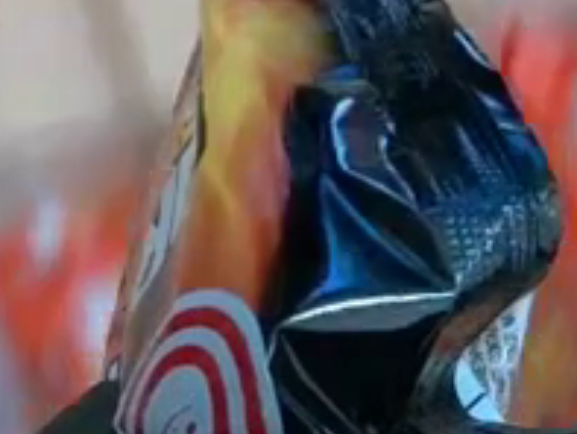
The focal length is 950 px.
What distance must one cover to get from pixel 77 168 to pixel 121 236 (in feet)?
0.090

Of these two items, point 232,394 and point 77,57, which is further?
point 77,57

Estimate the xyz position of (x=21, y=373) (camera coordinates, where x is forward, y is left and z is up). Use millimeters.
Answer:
(322, 91, -53)

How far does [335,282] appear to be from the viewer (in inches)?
3.19

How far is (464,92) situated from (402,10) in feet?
0.036

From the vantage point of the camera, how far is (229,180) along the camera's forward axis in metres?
0.089

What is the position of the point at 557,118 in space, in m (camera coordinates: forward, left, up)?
(0.220, -0.058, 0.021)

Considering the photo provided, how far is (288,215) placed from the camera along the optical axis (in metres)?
0.085

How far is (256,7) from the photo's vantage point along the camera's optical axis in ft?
0.322

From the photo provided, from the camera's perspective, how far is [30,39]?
1.066 ft

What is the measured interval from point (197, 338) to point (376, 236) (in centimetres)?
1.8

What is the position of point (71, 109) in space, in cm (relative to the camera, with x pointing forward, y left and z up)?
(32.4, 7.4, 3.6)

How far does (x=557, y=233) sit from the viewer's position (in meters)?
0.090

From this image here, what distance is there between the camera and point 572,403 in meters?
0.230

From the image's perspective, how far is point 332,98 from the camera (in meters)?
0.090

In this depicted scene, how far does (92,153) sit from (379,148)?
0.249m

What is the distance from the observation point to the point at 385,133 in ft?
0.286

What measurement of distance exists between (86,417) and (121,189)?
23.4cm

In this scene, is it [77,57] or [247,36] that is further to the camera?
[77,57]
